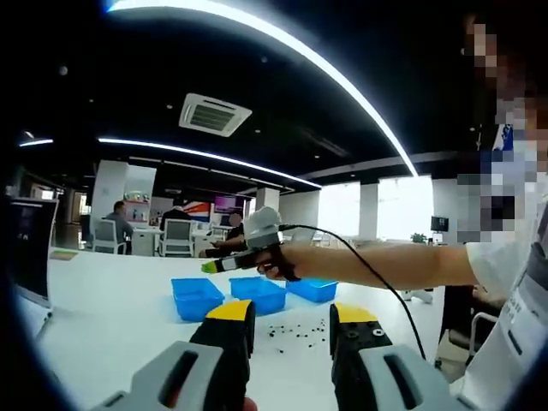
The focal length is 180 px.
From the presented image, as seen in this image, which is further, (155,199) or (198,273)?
(155,199)

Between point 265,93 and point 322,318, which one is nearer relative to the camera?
point 322,318

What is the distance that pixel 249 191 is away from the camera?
5.343 m

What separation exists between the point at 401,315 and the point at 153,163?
542.5 centimetres

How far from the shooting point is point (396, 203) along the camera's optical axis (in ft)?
12.601

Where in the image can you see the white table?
(103, 317)

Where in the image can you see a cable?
[377,274]

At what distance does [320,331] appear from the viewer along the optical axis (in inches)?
13.76

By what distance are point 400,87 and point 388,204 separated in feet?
10.072

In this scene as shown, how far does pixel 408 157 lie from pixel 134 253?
201.02 inches

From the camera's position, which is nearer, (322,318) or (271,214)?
(271,214)

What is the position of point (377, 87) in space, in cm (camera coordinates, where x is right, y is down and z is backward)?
(107.8, -162.6, -154.4)

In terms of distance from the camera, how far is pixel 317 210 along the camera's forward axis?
5078 mm

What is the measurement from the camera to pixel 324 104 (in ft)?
6.713

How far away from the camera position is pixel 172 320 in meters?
0.302

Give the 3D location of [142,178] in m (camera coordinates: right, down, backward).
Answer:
(-3.100, -0.927, -2.851)

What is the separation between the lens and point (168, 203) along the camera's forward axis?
448.9cm

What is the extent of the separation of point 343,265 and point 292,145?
10.875 feet

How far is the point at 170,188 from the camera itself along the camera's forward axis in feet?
14.798
